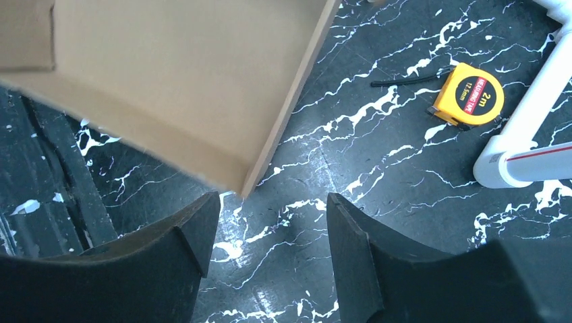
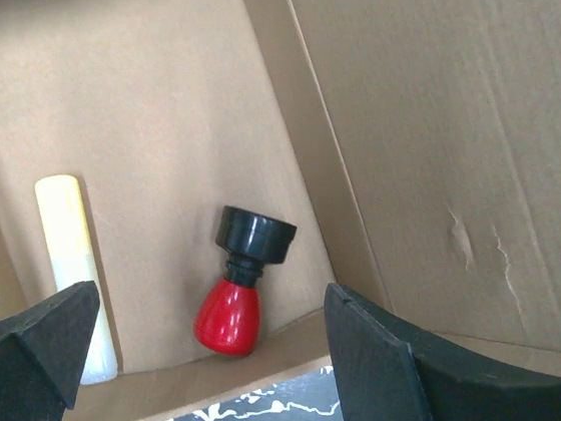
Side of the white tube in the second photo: left.
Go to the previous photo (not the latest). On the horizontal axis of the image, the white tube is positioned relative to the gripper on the right.
